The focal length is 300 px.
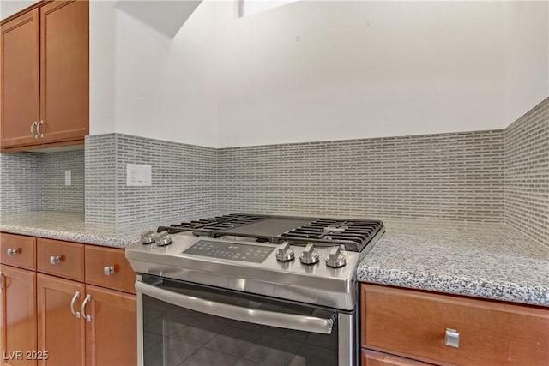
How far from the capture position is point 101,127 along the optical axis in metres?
1.46

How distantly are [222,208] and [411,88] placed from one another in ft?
4.30

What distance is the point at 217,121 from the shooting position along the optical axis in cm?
200

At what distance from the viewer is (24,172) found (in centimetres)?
217

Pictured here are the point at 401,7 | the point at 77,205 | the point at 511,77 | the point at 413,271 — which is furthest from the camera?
the point at 77,205

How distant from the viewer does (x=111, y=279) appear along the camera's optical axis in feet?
3.72

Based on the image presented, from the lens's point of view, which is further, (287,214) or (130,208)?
(287,214)

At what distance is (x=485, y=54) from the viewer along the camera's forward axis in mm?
1341

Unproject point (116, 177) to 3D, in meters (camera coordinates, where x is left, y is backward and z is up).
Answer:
(0.76, -1.42, 0.02)

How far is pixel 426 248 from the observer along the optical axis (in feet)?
3.02

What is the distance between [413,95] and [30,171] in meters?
2.64

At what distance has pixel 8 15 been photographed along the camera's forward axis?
1.92 m

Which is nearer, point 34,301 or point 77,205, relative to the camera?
point 34,301

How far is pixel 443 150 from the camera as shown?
141 cm

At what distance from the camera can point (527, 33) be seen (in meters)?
1.05

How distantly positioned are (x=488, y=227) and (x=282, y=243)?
98 centimetres

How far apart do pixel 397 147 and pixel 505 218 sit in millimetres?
548

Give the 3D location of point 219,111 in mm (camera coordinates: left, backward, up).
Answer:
(373, -1990, 485)

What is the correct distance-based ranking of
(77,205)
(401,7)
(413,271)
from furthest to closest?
(77,205), (401,7), (413,271)

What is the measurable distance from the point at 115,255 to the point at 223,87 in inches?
50.1

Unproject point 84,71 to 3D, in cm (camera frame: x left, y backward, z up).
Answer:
(100, -156, 59)

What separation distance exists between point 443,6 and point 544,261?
1.24 metres

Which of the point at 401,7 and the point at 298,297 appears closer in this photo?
the point at 298,297
